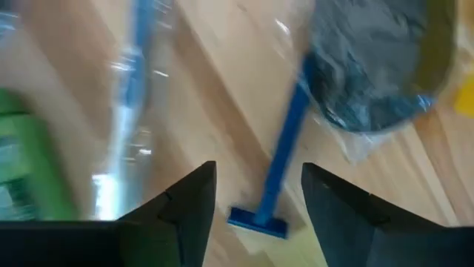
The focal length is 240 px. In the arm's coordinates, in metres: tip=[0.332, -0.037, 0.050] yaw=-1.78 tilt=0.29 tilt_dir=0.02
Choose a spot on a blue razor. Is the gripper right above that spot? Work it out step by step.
Blue razor: at (275, 178)
Going straight down, the gripper lands at: (259, 161)
Error right in the image ≈ 0.010 m
Error up in the image ≈ -0.010 m
Image right, in the arm's axes = (cos(yaw), sin(yaw)) = (cos(-1.78), sin(-1.78)) = (-0.208, -0.978)
Image up, in the arm's axes = (-sin(yaw), cos(yaw)) = (0.978, -0.208)
Move = error right * image right + error up * image up = 0.010 * (-0.208, -0.978) + (-0.010) * (0.978, -0.208) = (-0.012, -0.008) m
Goal = tip + move = (0.332, -0.037) + (-0.012, -0.008) = (0.320, -0.045) m
Length of the move = sqrt((-0.012)^2 + (-0.008)^2) = 0.014 m
Lined up (within 0.02 m)? 0.014 < 0.02, so yes
